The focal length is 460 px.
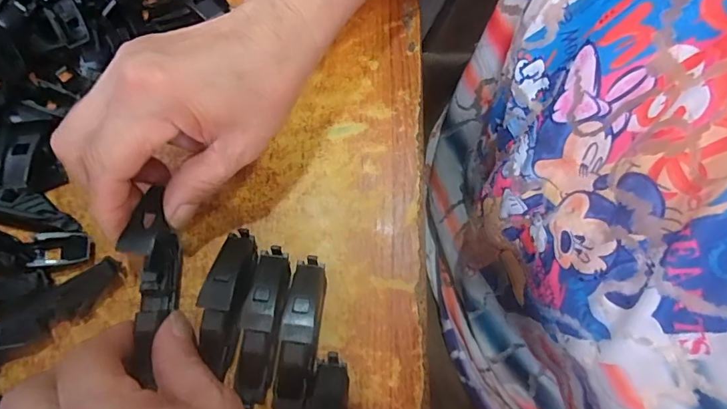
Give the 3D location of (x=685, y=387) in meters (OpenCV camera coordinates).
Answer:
(0.135, 0.076, 0.195)

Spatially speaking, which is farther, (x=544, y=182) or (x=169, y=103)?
(x=544, y=182)

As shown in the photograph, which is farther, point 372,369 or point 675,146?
point 372,369

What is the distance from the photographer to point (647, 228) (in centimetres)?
19.8

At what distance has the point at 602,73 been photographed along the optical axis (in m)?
0.204

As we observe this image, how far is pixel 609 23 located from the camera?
19.8 cm

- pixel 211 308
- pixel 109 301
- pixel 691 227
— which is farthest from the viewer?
pixel 109 301

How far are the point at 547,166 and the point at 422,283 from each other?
0.095m

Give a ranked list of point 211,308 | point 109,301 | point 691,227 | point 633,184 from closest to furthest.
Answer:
point 691,227
point 633,184
point 211,308
point 109,301

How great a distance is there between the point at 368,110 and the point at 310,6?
0.090 meters

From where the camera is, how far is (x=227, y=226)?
276 mm

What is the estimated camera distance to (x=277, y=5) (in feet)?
0.735

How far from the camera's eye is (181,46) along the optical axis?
205mm

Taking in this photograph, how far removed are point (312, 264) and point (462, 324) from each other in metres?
0.179

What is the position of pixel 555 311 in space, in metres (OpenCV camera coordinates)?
(0.105, 0.058, 0.253)

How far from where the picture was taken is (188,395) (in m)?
0.206

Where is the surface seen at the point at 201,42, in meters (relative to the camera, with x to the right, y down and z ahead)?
(-0.075, -0.076, 0.208)

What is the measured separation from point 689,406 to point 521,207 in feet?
0.382

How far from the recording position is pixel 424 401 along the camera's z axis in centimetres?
24.9

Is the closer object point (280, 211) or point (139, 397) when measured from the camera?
point (139, 397)

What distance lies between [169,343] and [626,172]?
0.232 metres

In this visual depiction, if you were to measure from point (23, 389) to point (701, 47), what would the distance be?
319 mm

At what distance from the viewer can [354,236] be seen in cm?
27.5
